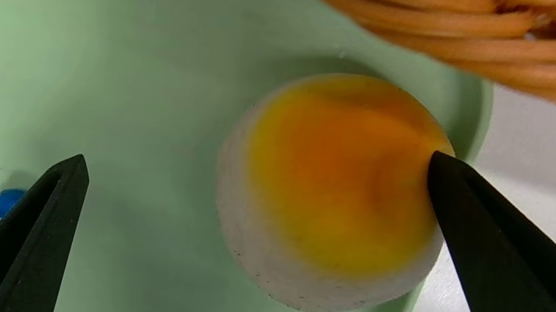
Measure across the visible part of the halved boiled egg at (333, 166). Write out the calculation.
Physical span ≈ 6.9 cm
Opposite edges: (315, 311), (346, 74)
Span in the image = √((346 - 315)² + (311 - 74)²) = 239 px
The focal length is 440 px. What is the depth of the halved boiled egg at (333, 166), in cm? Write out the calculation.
Distance from the camera = focal length · physical span / span in the image = 440 · 6.9 / 239 = 12.7 cm
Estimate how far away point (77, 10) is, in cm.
15.5
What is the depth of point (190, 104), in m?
0.16
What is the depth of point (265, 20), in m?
0.15
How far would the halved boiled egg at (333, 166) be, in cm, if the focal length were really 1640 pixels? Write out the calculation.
Distance from the camera = focal length · physical span / span in the image = 1640 · 6.9 / 239 = 47.3 cm
